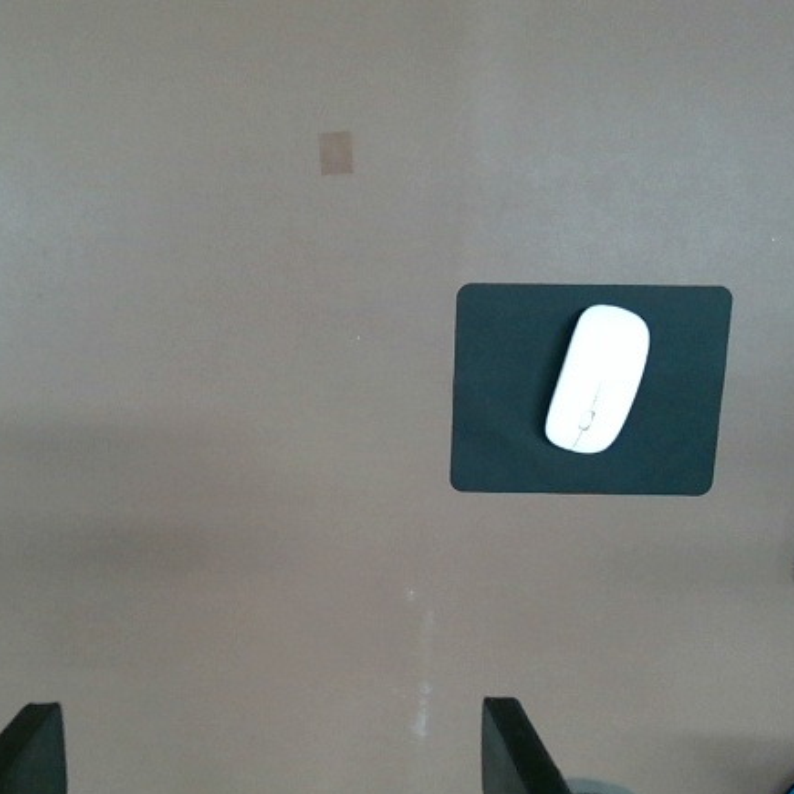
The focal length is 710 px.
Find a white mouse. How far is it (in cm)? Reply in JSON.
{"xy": [601, 373], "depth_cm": 52.2}
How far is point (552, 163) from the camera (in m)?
0.520
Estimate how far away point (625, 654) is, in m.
0.588
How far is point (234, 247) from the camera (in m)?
0.540
